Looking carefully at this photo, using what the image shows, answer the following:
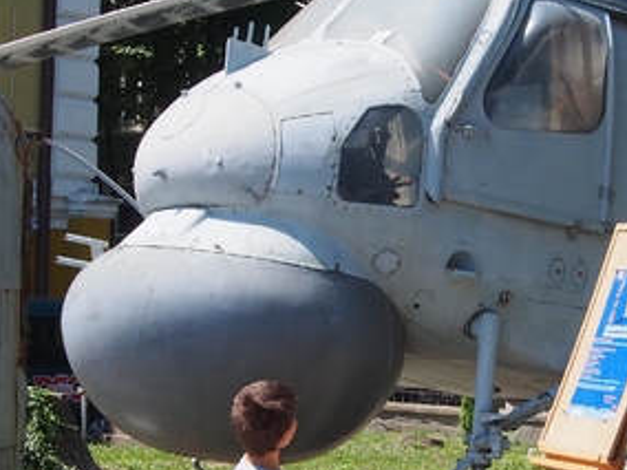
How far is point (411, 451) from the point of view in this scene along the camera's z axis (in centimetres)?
2065

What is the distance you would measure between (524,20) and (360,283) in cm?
172

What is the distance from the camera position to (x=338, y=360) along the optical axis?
8321mm

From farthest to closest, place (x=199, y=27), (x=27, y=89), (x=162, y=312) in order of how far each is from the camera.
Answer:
(x=199, y=27) → (x=27, y=89) → (x=162, y=312)

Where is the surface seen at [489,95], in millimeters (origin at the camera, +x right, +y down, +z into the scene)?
(888, -704, 8983)

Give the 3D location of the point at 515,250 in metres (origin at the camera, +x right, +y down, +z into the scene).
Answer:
(1.03, 0.08, 9.04)

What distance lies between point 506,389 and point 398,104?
2.00 metres

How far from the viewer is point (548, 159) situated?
9.15 m

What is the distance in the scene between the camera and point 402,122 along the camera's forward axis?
8764mm

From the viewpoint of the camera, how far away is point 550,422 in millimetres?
7576

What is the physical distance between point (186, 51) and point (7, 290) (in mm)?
20936

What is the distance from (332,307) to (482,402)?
3.07 feet

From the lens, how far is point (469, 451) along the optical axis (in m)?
8.60

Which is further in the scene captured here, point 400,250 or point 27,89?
point 27,89

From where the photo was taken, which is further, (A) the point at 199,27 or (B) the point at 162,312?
(A) the point at 199,27

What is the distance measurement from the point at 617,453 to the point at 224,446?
2086 millimetres

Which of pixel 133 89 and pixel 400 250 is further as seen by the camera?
pixel 133 89

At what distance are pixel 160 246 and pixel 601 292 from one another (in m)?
2.16

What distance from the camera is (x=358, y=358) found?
8.40 m

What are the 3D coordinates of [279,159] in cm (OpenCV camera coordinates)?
(-16, -36, 855)

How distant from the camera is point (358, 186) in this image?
8.66m

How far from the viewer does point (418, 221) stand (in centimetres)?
873

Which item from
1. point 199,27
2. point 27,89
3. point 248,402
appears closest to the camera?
point 248,402
